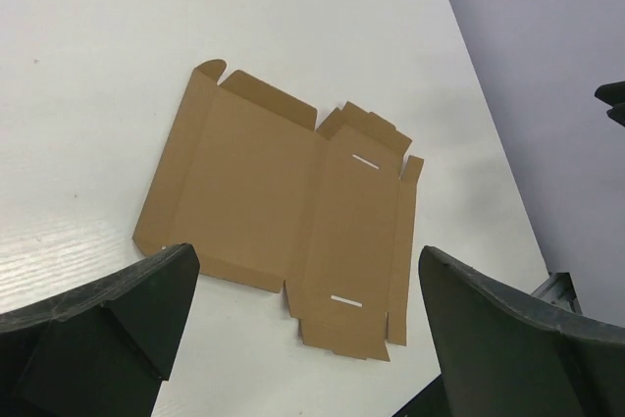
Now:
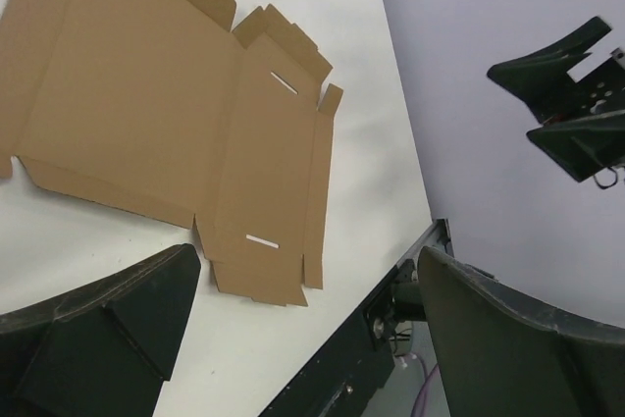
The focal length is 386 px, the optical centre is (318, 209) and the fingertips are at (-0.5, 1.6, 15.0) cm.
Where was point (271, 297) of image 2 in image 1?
[352, 351]
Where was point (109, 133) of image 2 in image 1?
[221, 224]
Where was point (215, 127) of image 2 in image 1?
[302, 208]
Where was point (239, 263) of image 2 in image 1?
[324, 320]
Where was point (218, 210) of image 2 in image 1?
[305, 276]
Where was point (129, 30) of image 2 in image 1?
[236, 148]
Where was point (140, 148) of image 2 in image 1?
[243, 232]
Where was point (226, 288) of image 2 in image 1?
[310, 342]
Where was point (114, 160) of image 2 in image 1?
[224, 243]
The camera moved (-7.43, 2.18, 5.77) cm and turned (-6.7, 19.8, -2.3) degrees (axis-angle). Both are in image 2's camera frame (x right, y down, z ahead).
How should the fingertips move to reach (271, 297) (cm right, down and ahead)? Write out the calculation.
Match in image 1: (352, 351)
Lens distortion: small
Corrected for the turn = (352, 351) rotated by (6.7, -19.8, 2.3) degrees = (212, 303)
Shift in x = 212 - 271 = -59 px
Pixels from centre = 212 - 318 = -106 px
Depth = (focal length * move right - pixels from centre * move ahead) / shift = (386 * (-7.43) - (-106) * 5.77) / (-59) = (-2867.98 - (-611.62)) / (-59) = -2256.36 / (-59) = 38.2 cm
Right of the camera = (x - centre x) * depth / focal length = (271 - 318) * 38.2 / 386 = -4.7 cm
Down from the camera = (y - centre y) * depth / focal length = (297 - 209) * 38.2 / 386 = 8.7 cm
Offset = (right, down, depth) - fingertips = (-4.7, 8.7, 38.2) - (-0.5, 1.6, 15.0) = (-4.2, 7.1, 23.2) cm
Between the fingers? no
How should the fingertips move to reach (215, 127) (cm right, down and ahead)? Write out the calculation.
Match in image 1: (302, 208)
Lens distortion: small
Corrected for the turn = (302, 208) rotated by (6.7, -19.8, 2.3) degrees = (161, 157)
Shift in x = 161 - 215 = -54 px
Pixels from centre = 161 - 318 = -157 px
Depth = (focal length * move right - pixels from centre * move ahead) / shift = (386 * (-7.43) - (-157) * 5.77) / (-54) = (-2867.98 - (-905.89)) / (-54) = -1962.09 / (-54) = 36.3 cm
Right of the camera = (x - centre x) * depth / focal length = (215 - 318) * 36.3 / 386 = -9.7 cm
Down from the camera = (y - centre y) * depth / focal length = (127 - 209) * 36.3 / 386 = -7.7 cm
Offset = (right, down, depth) - fingertips = (-9.7, -7.7, 36.3) - (-0.5, 1.6, 15.0) = (-9.2, -9.3, 21.3) cm
Between the fingers? no
